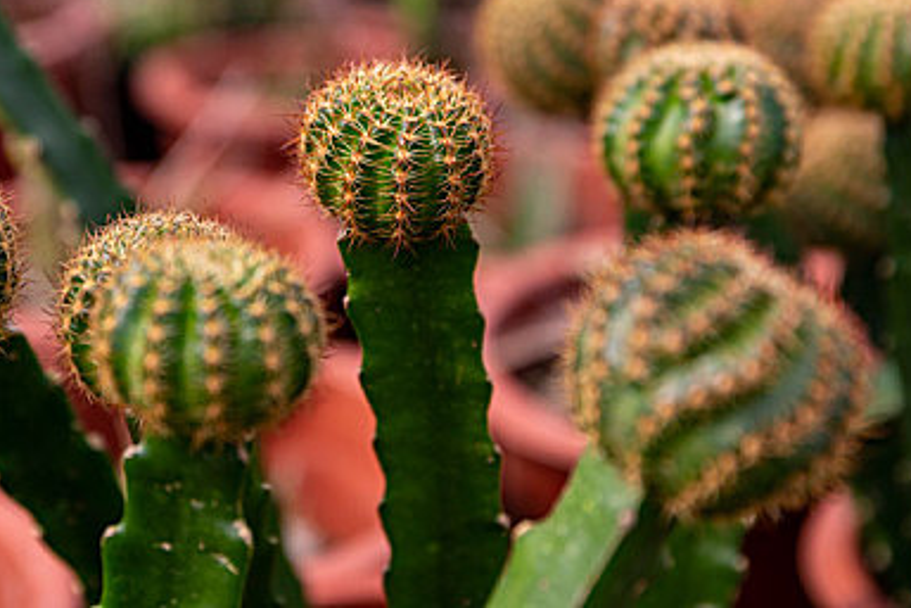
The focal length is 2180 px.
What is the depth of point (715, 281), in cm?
40.3
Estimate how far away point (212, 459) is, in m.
0.426
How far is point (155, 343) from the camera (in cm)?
40.4
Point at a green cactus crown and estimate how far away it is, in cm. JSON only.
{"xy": [717, 376], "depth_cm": 39.5}
